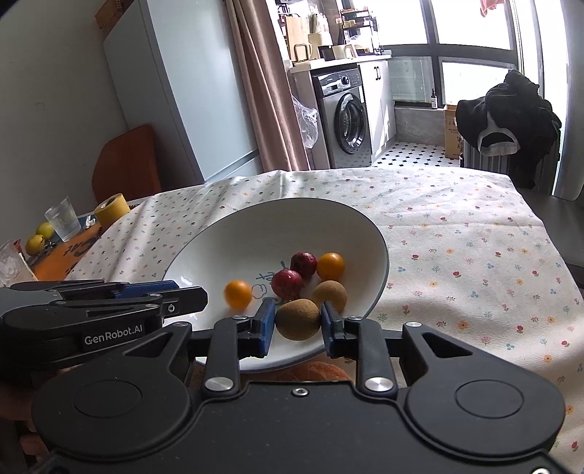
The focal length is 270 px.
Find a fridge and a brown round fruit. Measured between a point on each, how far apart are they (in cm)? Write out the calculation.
Fridge: pixel (171, 56), depth ≈ 73.0 cm
Brown round fruit: pixel (296, 318), depth ≈ 12.7 cm
Difference in the image plane ≈ 83.4 cm
Depth difference = 73.0 − 12.7 = 60.3 cm
Total distance = √(difference in the image plane² + depth difference²) = √(83.4² + 60.3²) = 102.9 cm
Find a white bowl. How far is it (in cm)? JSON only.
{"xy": [252, 242], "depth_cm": 29.6}
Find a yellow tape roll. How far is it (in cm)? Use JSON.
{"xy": [114, 208], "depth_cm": 47.1}
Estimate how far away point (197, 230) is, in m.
0.376
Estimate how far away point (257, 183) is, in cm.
45.4
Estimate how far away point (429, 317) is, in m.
0.190
